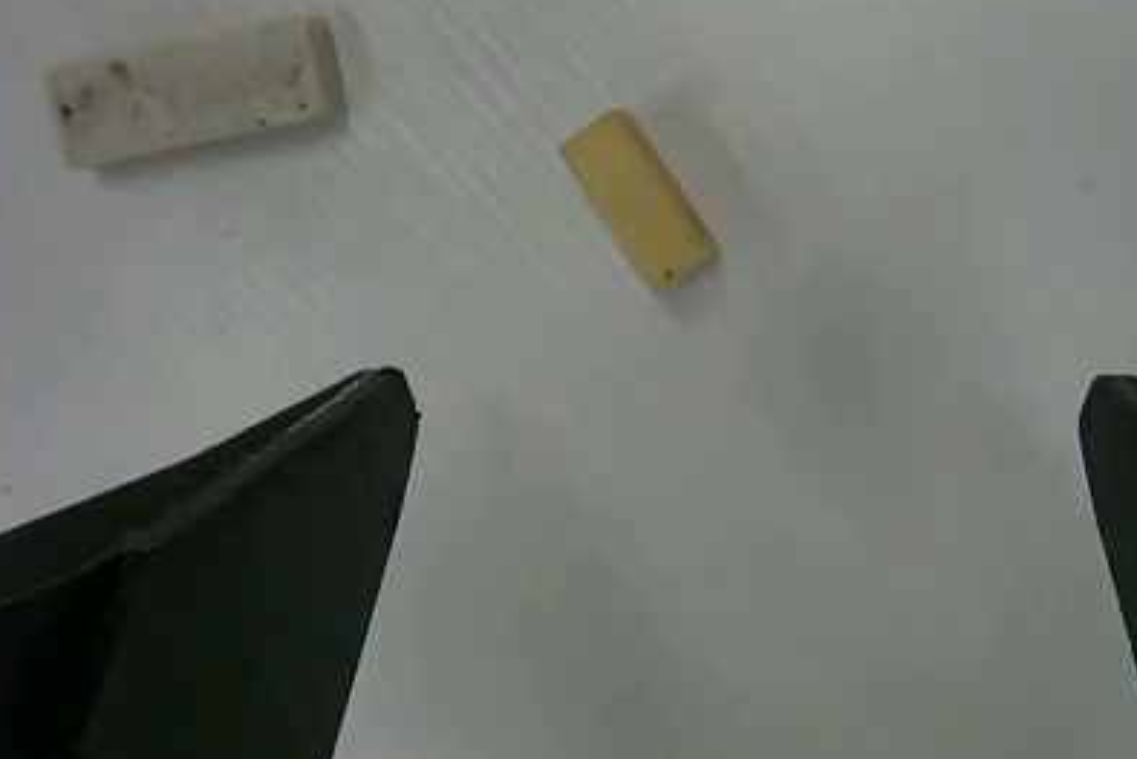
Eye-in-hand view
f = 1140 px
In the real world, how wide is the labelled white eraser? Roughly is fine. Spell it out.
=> Twenty millimetres.
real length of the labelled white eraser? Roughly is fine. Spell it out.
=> Fifty-seven millimetres.
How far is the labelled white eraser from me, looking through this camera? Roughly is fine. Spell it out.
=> Two hundred twenty-two millimetres.
